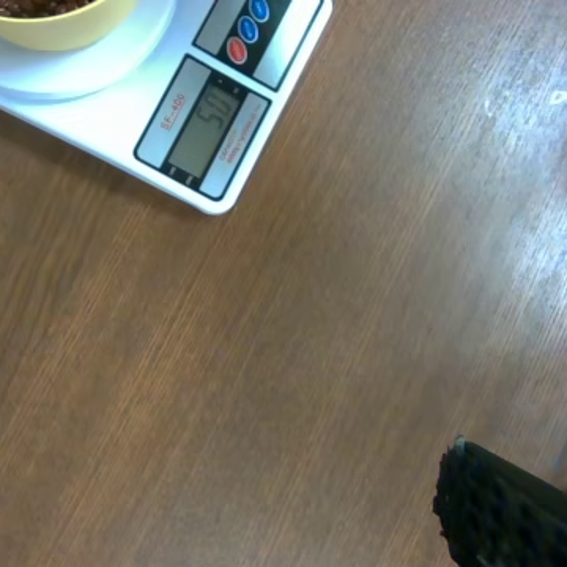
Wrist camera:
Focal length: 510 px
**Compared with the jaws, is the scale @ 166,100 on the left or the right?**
left

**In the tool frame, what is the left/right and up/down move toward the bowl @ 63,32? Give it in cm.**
left: 6.8, up: 7.4

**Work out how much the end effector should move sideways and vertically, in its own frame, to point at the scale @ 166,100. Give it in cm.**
left: 2.4, up: 3.9

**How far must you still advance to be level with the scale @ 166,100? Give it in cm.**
23.1

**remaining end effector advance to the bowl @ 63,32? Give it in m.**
0.195

